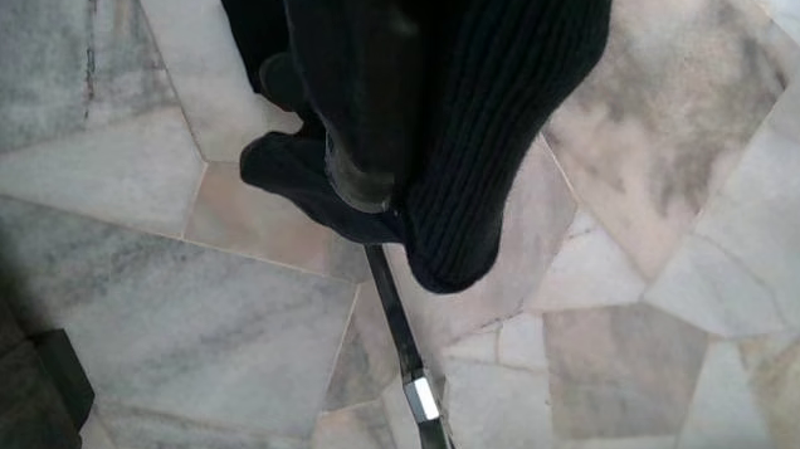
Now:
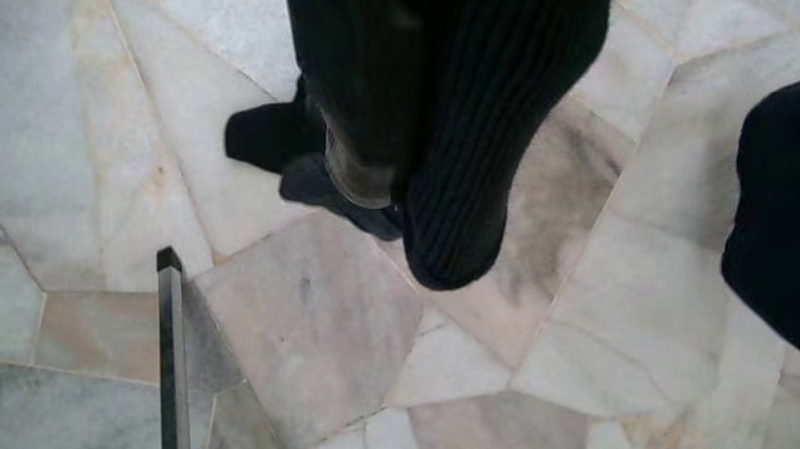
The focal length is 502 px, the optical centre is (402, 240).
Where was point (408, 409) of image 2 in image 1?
[543, 314]
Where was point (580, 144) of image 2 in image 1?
[754, 52]
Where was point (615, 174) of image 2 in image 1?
[781, 87]
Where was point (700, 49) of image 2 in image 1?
out of view
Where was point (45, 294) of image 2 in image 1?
[207, 165]
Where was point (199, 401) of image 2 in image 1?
[341, 291]
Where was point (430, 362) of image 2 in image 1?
[573, 267]
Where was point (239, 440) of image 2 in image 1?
[375, 335]
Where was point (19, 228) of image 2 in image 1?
[189, 89]
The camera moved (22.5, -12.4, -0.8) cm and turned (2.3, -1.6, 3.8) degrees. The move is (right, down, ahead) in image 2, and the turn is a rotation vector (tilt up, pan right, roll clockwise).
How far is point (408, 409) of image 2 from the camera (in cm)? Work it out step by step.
Match in image 1: (543, 314)
Lens distortion: small
With the camera's turn undone = (543, 314) rotated by (-2.3, 1.6, -3.8) degrees = (565, 325)
Parallax in x = 565 - 408 = 157 px
Pixels from centre = 565 - 402 = 163 px
Depth = (focal length * move right - pixels from centre * move ahead) / parallax = (502 * 22.5 - 163 * (-0.8)) / 157 = (11295 - (-130.4)) / 157 = 11425.4 / 157 = 72.8 cm
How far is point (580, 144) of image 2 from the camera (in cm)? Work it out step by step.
Match in image 1: (754, 52)
Lens distortion: small
With the camera's turn undone = (754, 52) rotated by (-2.3, 1.6, -3.8) degrees = (757, 48)
Parallax in x = 757 - 580 = 177 px
Pixels from centre = 757 - 402 = 355 px
Depth = (focal length * move right - pixels from centre * move ahead) / parallax = (502 * 22.5 - 355 * (-0.8)) / 177 = (11295 - (-284)) / 177 = 11579 / 177 = 65.4 cm
